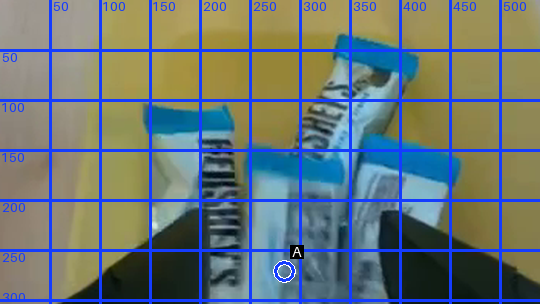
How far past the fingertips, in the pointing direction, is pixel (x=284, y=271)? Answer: 3.5 cm
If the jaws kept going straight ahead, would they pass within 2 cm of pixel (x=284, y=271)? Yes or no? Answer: no
